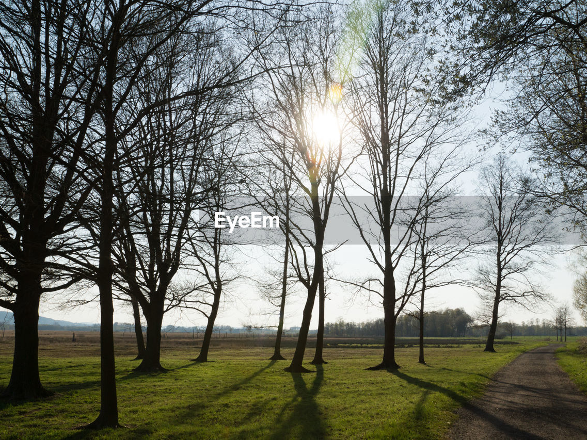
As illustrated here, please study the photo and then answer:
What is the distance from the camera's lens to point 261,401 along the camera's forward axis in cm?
1124

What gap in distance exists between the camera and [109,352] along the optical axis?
8.05 m

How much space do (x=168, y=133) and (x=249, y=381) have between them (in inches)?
435

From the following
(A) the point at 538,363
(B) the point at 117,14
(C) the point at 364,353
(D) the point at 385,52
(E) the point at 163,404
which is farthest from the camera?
(C) the point at 364,353

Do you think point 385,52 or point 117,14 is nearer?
point 117,14

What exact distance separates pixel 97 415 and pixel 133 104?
855cm

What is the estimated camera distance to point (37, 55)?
762cm

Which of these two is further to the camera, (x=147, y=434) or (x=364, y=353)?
(x=364, y=353)

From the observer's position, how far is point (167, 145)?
24.7 feet

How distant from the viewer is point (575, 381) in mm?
15193

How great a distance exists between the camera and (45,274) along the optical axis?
7.68 meters

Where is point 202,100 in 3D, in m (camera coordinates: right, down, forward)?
(-1.67, -2.19, 7.53)

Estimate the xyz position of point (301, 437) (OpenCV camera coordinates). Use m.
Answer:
(0.15, 3.96, 7.50)

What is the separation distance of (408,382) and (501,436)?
23.8 feet

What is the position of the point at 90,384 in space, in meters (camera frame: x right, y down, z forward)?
(-7.16, 5.80, 14.60)

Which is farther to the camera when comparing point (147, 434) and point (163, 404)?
point (163, 404)

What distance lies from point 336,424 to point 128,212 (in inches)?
231

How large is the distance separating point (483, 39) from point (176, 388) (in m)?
13.2

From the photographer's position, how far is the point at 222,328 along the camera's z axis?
38.8 m

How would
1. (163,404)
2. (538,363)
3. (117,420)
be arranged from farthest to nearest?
(538,363) > (163,404) > (117,420)

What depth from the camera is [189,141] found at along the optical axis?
7.46 metres

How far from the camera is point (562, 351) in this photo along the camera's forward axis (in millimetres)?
36338

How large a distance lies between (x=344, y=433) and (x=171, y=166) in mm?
5907
